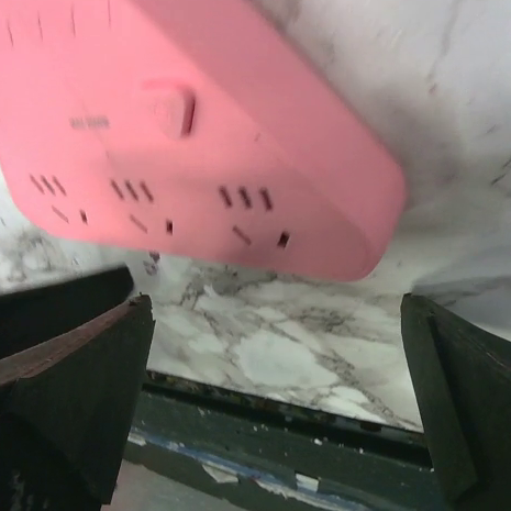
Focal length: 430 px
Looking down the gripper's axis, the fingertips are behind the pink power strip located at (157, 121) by 1 cm.
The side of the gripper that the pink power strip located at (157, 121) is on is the left.
